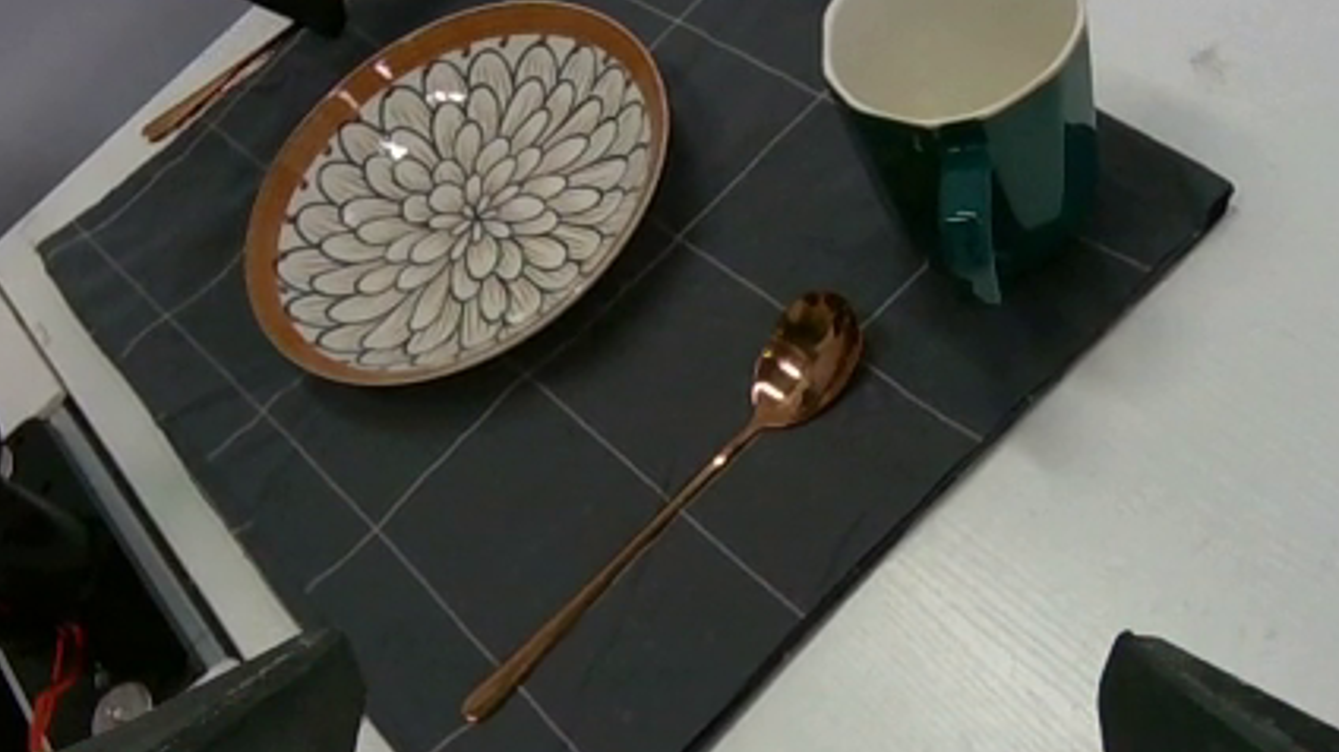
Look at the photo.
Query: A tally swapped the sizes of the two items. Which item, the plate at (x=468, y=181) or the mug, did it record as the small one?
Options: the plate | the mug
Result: the plate
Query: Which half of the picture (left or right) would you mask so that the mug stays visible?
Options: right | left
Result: left
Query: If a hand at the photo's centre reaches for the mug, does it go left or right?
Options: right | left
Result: right
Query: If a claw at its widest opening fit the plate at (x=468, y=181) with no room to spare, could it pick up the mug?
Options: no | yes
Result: yes
